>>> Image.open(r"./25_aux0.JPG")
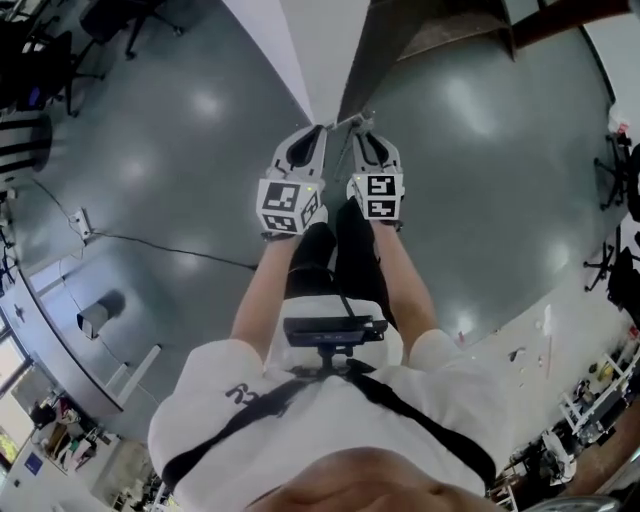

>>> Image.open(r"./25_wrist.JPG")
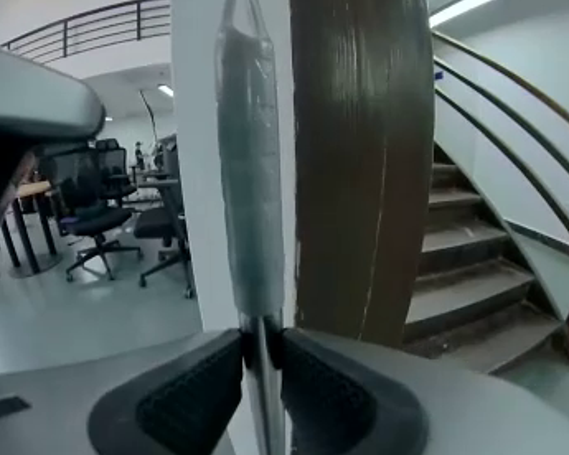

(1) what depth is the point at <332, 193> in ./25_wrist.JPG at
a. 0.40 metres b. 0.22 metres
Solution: b. 0.22 metres
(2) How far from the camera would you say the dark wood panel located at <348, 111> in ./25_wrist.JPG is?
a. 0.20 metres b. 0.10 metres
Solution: a. 0.20 metres
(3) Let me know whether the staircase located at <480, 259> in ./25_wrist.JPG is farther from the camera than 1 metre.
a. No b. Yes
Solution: b. Yes
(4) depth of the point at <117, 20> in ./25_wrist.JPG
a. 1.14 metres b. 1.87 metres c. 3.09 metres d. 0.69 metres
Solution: c. 3.09 metres
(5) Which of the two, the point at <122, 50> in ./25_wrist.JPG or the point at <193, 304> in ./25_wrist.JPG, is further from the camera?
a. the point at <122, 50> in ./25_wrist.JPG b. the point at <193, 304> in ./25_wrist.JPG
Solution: a. the point at <122, 50> in ./25_wrist.JPG
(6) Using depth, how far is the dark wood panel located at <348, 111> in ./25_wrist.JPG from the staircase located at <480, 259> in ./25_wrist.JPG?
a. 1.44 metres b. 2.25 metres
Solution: a. 1.44 metres
